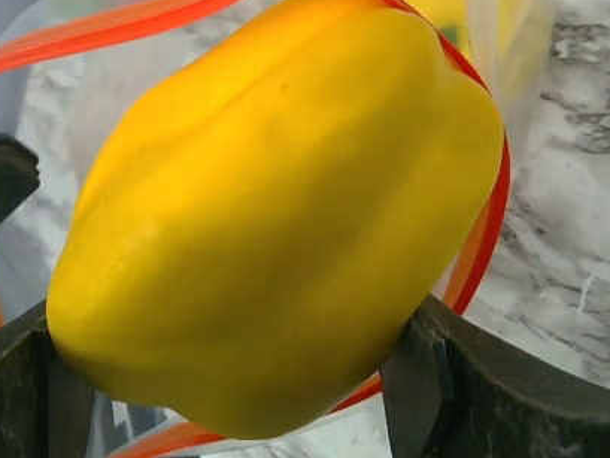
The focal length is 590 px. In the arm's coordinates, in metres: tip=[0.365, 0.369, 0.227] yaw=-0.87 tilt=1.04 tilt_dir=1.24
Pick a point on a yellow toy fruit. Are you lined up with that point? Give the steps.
Yellow toy fruit: pixel (281, 208)
Where the gripper would land, going straight down: (510, 228)
Error right in the image ≈ 0.041 m (measured in the arm's xy plane; from this camera angle, the point appears left of the landing spot)
Error up in the image ≈ 0.021 m
Image right, in the arm's axes = (cos(yaw), sin(yaw)) = (cos(-0.87), sin(-0.87)) = (0.645, -0.764)
Image up, in the arm's axes = (-sin(yaw), cos(yaw)) = (0.764, 0.645)
Move = error right * image right + error up * image up = 0.041 * (0.645, -0.764) + 0.021 * (0.764, 0.645) = (0.042, -0.018) m
Goal = tip + move = (0.365, 0.369) + (0.042, -0.018) = (0.407, 0.351) m
Distance to move = sqrt(0.042^2 + (-0.018)^2) = 0.046 m
Lined up (within 0.02 m)? 0.046 >= 0.02, so no
